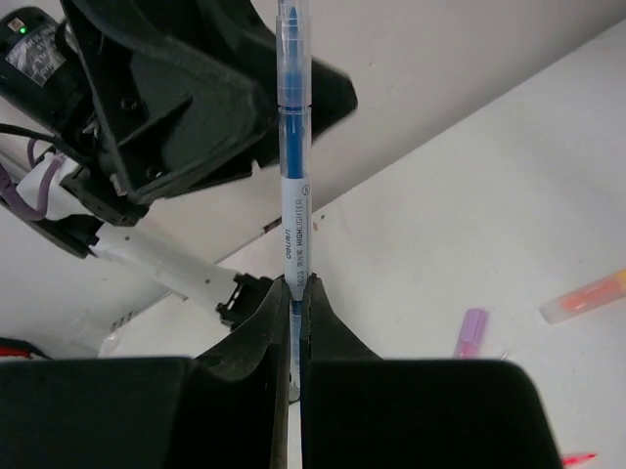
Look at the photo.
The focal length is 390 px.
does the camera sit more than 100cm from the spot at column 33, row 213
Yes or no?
no
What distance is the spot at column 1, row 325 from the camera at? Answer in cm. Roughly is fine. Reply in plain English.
That's 97cm.
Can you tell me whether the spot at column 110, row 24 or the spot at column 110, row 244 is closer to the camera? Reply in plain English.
It looks like the spot at column 110, row 24 is nearer.
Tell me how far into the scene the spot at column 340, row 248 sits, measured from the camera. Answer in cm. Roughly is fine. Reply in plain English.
Depth: 68cm.
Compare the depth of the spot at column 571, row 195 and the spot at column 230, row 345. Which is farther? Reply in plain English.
the spot at column 571, row 195
